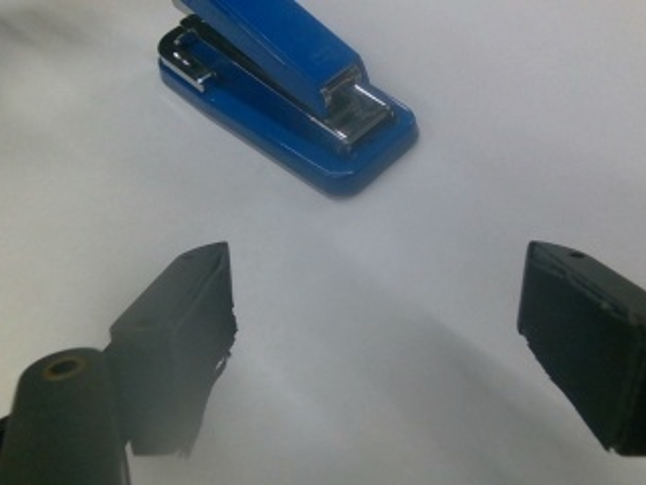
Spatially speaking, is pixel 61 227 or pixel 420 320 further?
pixel 61 227

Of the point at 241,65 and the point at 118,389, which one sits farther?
the point at 241,65

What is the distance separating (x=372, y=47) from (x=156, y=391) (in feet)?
0.64

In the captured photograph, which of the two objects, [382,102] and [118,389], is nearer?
[118,389]

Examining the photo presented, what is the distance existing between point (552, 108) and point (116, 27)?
239mm

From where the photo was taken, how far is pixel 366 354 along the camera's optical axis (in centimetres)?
13.5

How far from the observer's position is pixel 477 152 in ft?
0.56

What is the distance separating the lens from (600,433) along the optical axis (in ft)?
0.23

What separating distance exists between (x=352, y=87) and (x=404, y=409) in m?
0.12

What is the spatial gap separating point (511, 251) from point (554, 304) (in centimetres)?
6.8

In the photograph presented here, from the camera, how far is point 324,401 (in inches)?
5.09

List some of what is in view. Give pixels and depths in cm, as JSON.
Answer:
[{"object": "stapler", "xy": [287, 85], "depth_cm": 16.3}]

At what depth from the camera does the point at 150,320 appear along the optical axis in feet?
0.23

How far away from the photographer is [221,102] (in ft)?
0.63

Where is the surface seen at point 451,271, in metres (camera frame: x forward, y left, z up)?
(0.145, -0.043, -0.010)

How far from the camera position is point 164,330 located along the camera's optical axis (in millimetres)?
67

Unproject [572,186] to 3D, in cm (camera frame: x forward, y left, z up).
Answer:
(15.7, -9.1, 2.0)

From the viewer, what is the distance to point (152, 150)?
0.643 ft
